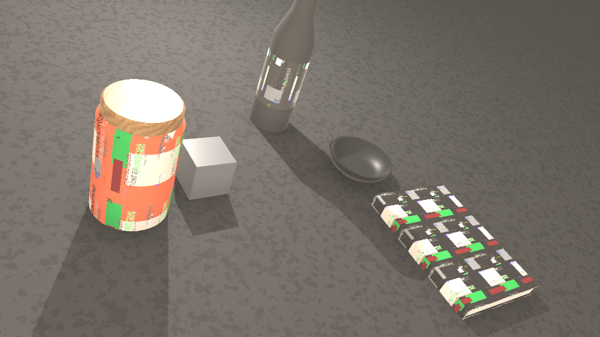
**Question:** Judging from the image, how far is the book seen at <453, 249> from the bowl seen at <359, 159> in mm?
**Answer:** About 196 mm.

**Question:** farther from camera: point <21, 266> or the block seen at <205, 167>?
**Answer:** The block seen at <205, 167> sits farther back.

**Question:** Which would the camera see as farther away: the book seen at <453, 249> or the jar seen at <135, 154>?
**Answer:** The book is the farther one.

